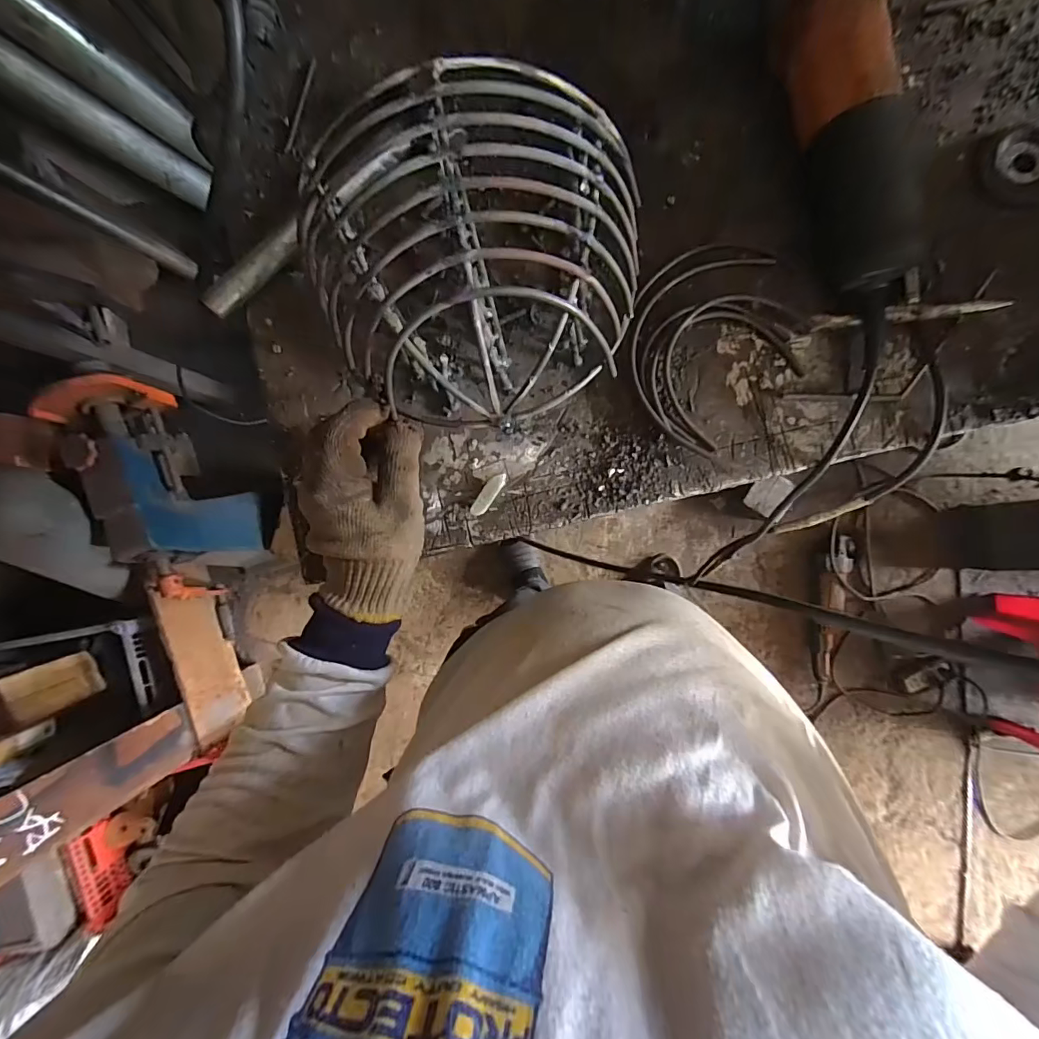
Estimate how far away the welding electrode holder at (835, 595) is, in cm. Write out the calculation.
Edge pixels: (843, 534), (820, 679)
Physical size ≈ 36.8 cm
Size in pixels = sqrt((843 - 820)^2 + (679 - 534)^2) = 147 px
Focal length ≈ 480 px
Distance from the camera = focal length * physical size / size in pixels = 480 * 36.8 / 147 = 120.2 cm
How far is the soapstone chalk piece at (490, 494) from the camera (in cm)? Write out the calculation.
Edge pixels: (505, 471), (472, 516)
Physical size ≈ 4.6 cm
Size in pixels = sqrt((505 - 472)^2 + (516 - 471)^2) = 56 px
Distance from the camera = focal length * physical size / size in pixels = 480 * 4.6 / 56 = 39.4 cm
